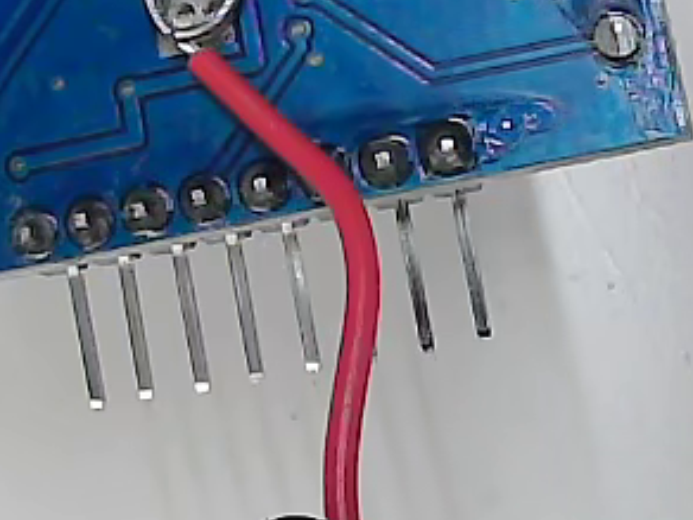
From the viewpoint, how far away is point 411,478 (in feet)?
0.71

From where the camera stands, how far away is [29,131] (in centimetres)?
14.0

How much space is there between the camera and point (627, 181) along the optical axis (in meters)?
0.21

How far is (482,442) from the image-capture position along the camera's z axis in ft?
0.71

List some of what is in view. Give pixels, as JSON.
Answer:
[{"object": "red wire", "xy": [359, 283]}]

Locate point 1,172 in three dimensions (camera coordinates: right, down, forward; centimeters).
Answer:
(-3.0, -0.8, 14.0)

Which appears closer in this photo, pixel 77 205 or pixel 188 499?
pixel 77 205

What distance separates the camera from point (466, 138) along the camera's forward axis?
135 millimetres

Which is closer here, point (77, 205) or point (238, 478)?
point (77, 205)

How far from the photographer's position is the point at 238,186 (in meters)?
0.14

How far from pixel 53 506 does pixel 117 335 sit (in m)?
0.03

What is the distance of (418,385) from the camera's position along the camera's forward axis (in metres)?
0.22

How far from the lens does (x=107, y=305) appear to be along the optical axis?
224 millimetres

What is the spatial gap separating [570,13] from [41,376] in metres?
0.12

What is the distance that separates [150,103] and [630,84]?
41mm

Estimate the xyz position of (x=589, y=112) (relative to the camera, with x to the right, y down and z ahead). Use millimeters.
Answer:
(20, -12, 135)
